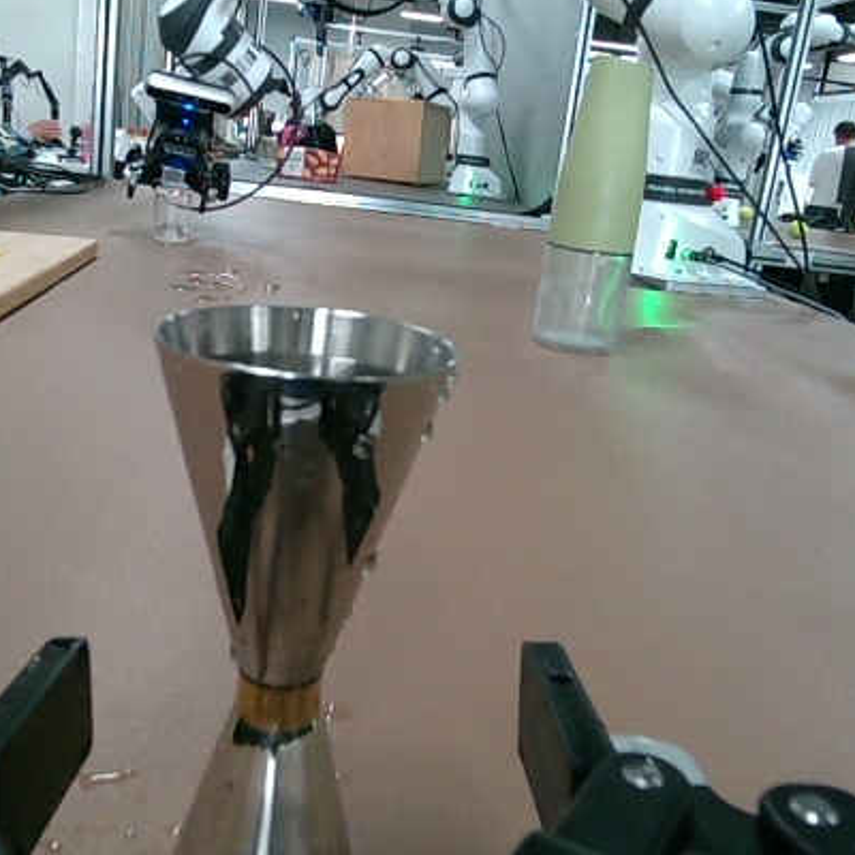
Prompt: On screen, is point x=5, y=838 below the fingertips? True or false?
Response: True

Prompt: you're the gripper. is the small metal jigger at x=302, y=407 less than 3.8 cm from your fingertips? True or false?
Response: False

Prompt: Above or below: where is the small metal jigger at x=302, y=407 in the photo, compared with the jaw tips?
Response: Above

